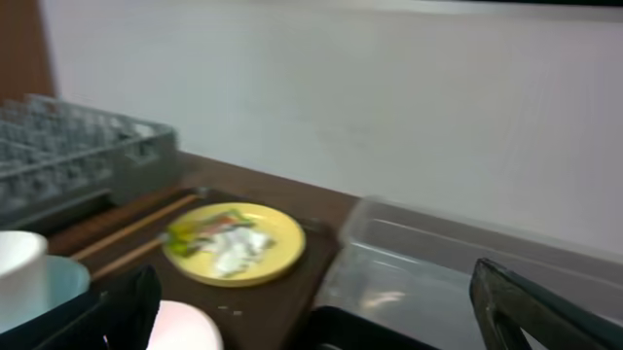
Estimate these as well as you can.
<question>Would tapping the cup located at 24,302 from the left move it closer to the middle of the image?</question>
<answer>Yes</answer>
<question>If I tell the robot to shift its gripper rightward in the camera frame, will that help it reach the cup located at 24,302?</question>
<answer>No</answer>
